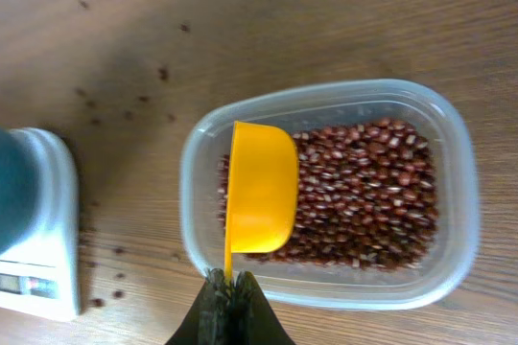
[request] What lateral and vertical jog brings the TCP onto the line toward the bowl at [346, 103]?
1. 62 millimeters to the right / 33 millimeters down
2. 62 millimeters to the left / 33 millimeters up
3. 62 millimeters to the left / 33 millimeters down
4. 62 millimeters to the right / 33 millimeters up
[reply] 4
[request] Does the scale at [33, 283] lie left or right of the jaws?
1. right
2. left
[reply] 2
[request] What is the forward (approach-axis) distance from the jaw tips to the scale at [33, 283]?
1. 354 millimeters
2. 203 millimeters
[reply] 2
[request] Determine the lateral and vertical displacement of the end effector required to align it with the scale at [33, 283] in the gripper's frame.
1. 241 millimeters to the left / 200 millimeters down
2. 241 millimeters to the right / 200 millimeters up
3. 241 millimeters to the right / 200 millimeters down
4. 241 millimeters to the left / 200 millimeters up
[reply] 1
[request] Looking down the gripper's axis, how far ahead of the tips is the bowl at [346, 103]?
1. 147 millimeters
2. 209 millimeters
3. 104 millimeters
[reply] 3
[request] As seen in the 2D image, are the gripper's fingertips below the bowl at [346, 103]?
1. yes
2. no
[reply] 1
